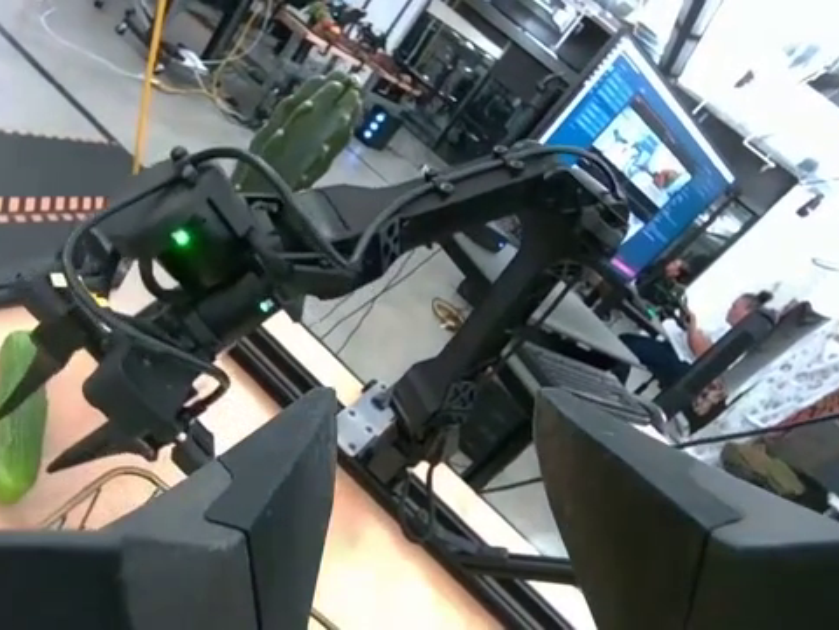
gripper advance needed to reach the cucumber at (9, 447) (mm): 246
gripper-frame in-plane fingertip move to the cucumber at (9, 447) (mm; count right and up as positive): -274, -165
